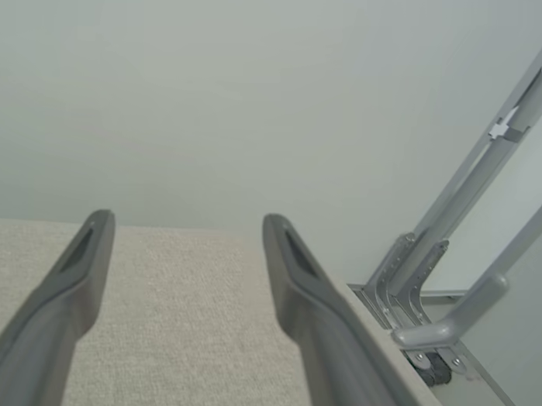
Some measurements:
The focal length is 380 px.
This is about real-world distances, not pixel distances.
### What's the as-the-crow-flies distance from the spot at 478,115 to the spot at 482,181?
around 0.133 m

### Find which of the spot at 105,246 and the spot at 482,181 lies farther from the camera.
the spot at 482,181

### Estimate the distance from the camera to the spot at 143,303.
around 0.261 m

### Which one's further back, the spot at 478,115 or the spot at 443,25?
the spot at 478,115

### Depth of the spot at 27,280 from the viewer?
around 0.235 m

### The spot at 213,239 closer than 0.2 m to the lens? Write 1 for yes and 0 for no.
0

### What distance is there between the spot at 443,25 and the spot at 143,303?
around 0.619 m

